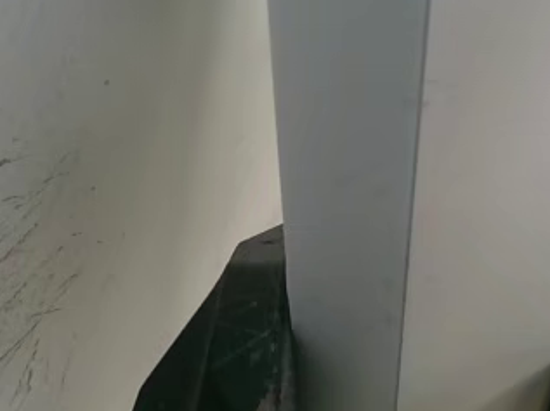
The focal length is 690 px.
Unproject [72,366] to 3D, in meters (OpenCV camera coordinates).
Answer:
(-0.037, 0.030, 0.130)

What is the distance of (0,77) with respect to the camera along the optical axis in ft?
0.276

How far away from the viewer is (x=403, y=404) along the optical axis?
0.067 m

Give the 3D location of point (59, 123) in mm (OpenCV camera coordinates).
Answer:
(-30, -11, 99)

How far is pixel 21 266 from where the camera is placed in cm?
10.4

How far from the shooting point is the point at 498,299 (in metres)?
0.060

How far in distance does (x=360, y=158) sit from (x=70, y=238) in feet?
0.233

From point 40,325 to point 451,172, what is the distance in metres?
0.082

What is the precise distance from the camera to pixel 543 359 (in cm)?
6.4

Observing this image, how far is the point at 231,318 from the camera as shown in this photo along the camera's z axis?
0.069 m

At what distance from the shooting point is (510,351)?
0.063 m

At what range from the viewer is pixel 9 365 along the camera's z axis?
110 mm

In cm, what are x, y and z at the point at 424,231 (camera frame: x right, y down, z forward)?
(1.2, 0.2, 5.7)

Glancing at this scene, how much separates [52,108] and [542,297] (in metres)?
0.069

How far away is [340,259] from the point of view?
0.060 metres

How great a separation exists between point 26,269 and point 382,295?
64 mm
